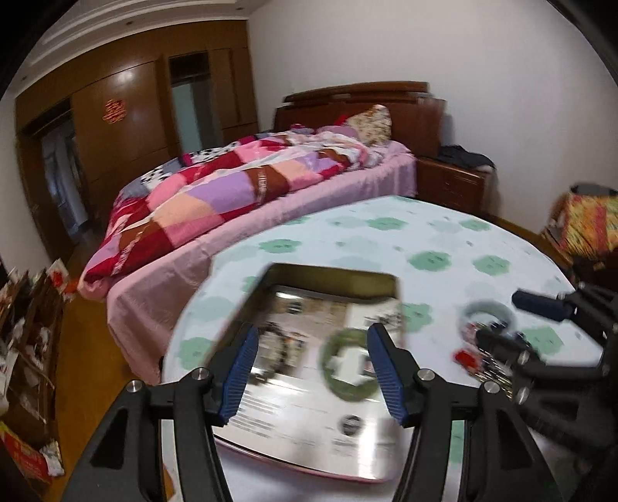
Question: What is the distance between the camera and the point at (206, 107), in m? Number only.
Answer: 2.74

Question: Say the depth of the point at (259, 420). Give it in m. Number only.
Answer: 0.16

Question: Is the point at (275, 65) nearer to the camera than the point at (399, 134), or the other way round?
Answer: point at (399, 134)

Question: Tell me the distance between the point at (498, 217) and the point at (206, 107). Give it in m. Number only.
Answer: 3.91

